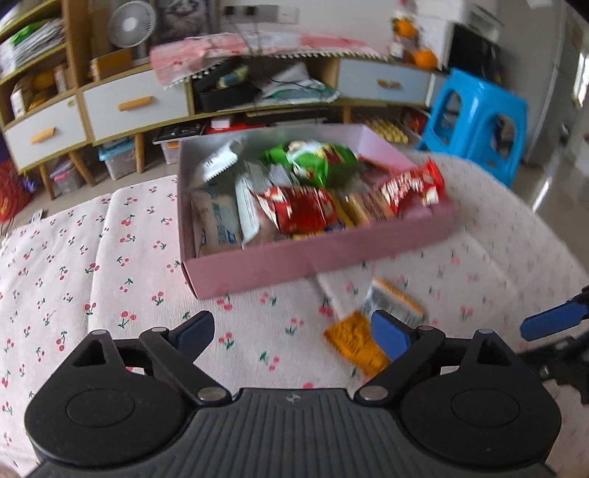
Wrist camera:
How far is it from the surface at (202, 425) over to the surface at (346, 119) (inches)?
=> 46.4
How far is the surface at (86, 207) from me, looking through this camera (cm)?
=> 26.5
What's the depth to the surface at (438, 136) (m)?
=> 0.896
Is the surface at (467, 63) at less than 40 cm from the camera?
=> No
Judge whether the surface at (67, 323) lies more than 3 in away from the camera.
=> Yes
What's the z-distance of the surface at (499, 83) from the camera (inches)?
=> 37.6
